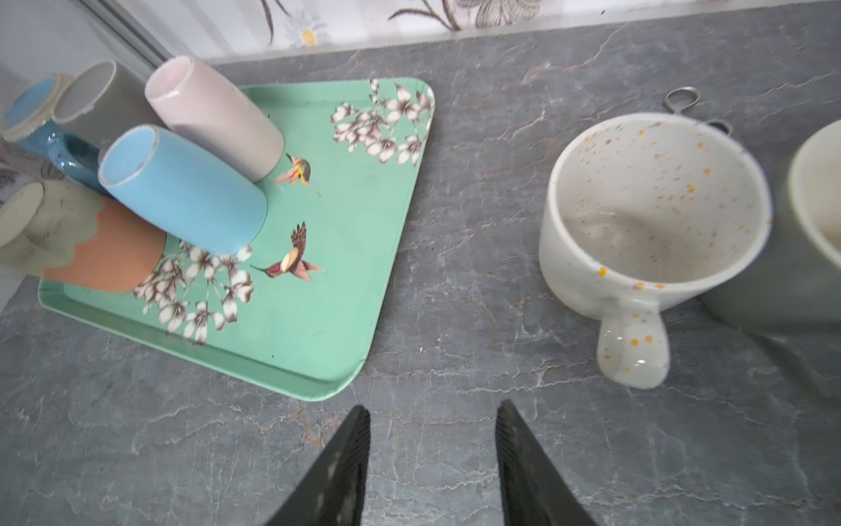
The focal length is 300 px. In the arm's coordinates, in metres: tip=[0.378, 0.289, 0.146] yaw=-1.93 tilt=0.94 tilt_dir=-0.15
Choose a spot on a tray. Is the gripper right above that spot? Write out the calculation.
Tray: pixel (293, 342)
Spot straight below the gripper: (480, 411)
Gap right in the image ≈ -0.157 m
Gap up in the image ≈ 0.051 m
Image right, in the arm's axes = (cos(yaw), sin(yaw)) = (cos(-1.93), sin(-1.93)) = (-0.352, -0.936)
Image up, in the arm's axes = (-sin(yaw), cos(yaw)) = (0.936, -0.352)
Move = gap right × image right + gap up × image up = -0.157 × (-0.352, -0.936) + 0.051 × (0.936, -0.352) = (0.103, 0.129) m
New position = tip + move = (0.378, 0.289) + (0.103, 0.129) = (0.481, 0.418) m
Distance to move = √(0.103² + 0.129²) = 0.165 m
Lined up (within 0.02 m)? 0.165 ≥ 0.02, so no
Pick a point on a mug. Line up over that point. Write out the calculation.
Mug: pixel (658, 209)
Spot straight below the gripper: (480, 411)
Gap right in the image ≈ 0.130 m
Gap up in the image ≈ 0.111 m
Image right, in the arm's axes = (cos(yaw), sin(yaw)) = (cos(-1.93), sin(-1.93)) = (-0.352, -0.936)
Image up, in the arm's axes = (-sin(yaw), cos(yaw)) = (0.936, -0.352)
Move = gap right × image right + gap up × image up = 0.130 × (-0.352, -0.936) + 0.111 × (0.936, -0.352) = (0.058, -0.161) m
New position = tip + move = (0.378, 0.289) + (0.058, -0.161) = (0.436, 0.128) m
Distance to move = √(0.058² + (-0.161)²) = 0.171 m
Lined up to begin with (within 0.02 m)? 0.171 ≥ 0.02, so no
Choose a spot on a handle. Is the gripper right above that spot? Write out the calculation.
Handle: pixel (632, 351)
Spot straight below the gripper: (480, 411)
Gap right in the image ≈ 0.077 m
Gap up in the image ≈ 0.023 m
Image right, in the arm's axes = (cos(yaw), sin(yaw)) = (cos(-1.93), sin(-1.93)) = (-0.352, -0.936)
Image up, in the arm's axes = (-sin(yaw), cos(yaw)) = (0.936, -0.352)
Move = gap right × image right + gap up × image up = 0.077 × (-0.352, -0.936) + 0.023 × (0.936, -0.352) = (-0.006, -0.080) m
New position = tip + move = (0.378, 0.289) + (-0.006, -0.080) = (0.372, 0.209) m
Distance to move = √((-0.006)² + (-0.080)²) = 0.080 m
Lined up (within 0.02 m)? 0.080 ≥ 0.02, so no
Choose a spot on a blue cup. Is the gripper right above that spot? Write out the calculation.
Blue cup: pixel (162, 174)
Spot straight below the gripper: (480, 411)
Gap right in the image ≈ -0.220 m
Gap up in the image ≈ 0.158 m
Image right, in the arm's axes = (cos(yaw), sin(yaw)) = (cos(-1.93), sin(-1.93)) = (-0.352, -0.936)
Image up, in the arm's axes = (-sin(yaw), cos(yaw)) = (0.936, -0.352)
Move = gap right × image right + gap up × image up = -0.220 × (-0.352, -0.936) + 0.158 × (0.936, -0.352) = (0.225, 0.150) m
New position = tip + move = (0.378, 0.289) + (0.225, 0.150) = (0.603, 0.439) m
Distance to move = √(0.225² + 0.150²) = 0.270 m
Lined up (within 0.02 m)? 0.270 ≥ 0.02, so no
